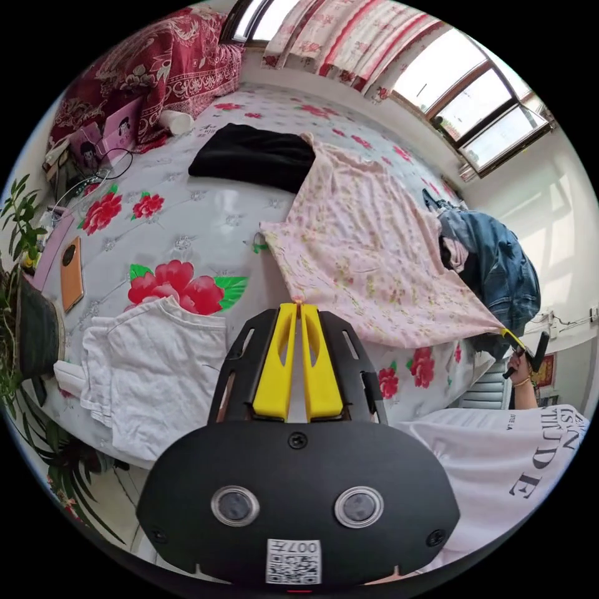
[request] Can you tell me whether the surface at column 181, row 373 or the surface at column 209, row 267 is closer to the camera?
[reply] surface at column 181, row 373
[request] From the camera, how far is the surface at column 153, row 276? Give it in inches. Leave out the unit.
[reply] 10.6
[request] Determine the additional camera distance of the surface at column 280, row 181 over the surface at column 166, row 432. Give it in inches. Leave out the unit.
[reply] 8.5
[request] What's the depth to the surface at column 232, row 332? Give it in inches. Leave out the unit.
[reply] 12.0
